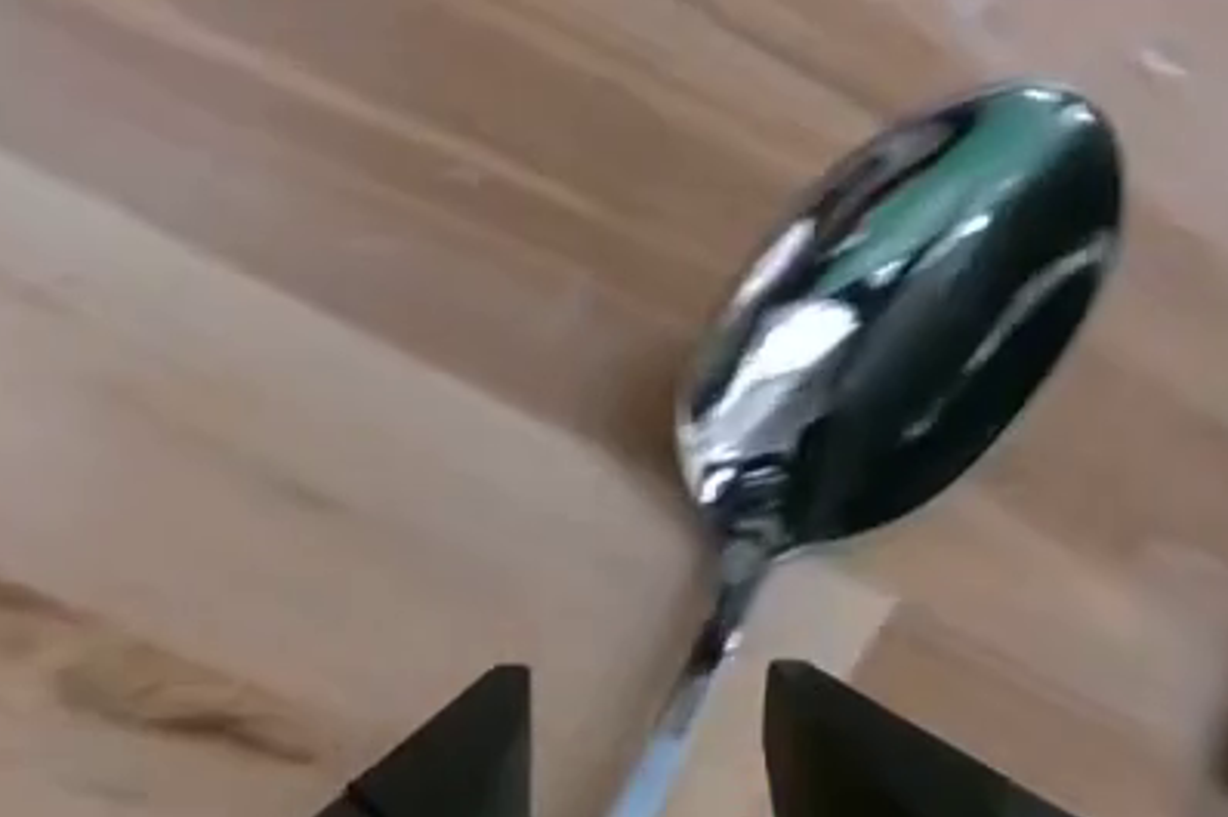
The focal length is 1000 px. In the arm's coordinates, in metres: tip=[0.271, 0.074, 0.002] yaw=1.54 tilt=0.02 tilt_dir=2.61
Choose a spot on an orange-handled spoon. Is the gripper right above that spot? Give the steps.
Orange-handled spoon: at (908, 312)
Spot straight below the gripper: (645, 633)
Gap right in the image ≈ 0.026 m
Gap up in the image ≈ 0.041 m
Image right, in the arm's axes = (cos(yaw), sin(yaw)) = (cos(1.54), sin(1.54)) = (0.031, 1.000)
Image up, in the arm's axes = (-sin(yaw), cos(yaw)) = (-1.000, 0.031)
Move = gap right × image right + gap up × image up = 0.026 × (0.031, 1.000) + 0.041 × (-1.000, 0.031) = (-0.040, 0.027) m
Goal = tip + move = (0.271, 0.074) + (-0.040, 0.027) = (0.231, 0.101) m
Distance to move = √((-0.040)² + 0.027²) = 0.048 m
Lined up (within 0.02 m)? 0.048 ≥ 0.02, so no
